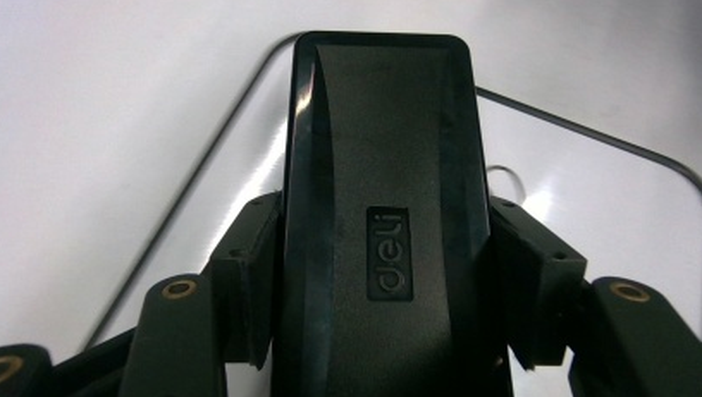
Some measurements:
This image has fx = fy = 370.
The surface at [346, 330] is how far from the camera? 7.2 centimeters.
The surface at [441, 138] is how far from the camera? 8.7 centimeters.
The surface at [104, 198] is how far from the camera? 12.4 centimeters.
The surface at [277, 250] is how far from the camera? 8.0 centimeters.
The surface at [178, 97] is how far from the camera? 13.8 centimeters.
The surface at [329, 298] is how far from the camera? 7.4 centimeters.
